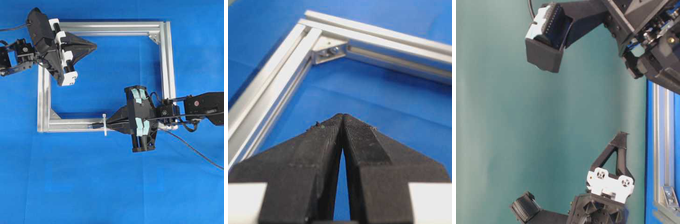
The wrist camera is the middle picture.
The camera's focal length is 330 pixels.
- quick check: the corner bracket located at <329, 50> or the spot at <269, 177> closer to cam?
= spot at <269, 177>
- The spot at <402, 20> or the spot at <292, 52>: which one is nearer the camera?
= spot at <292, 52>
- How far away from the viewer does the spot at <347, 91> sit (centimeters)?
= 32.5
- What's the distance to the spot at <296, 133> from the camera position (centimeters)?
= 28.5
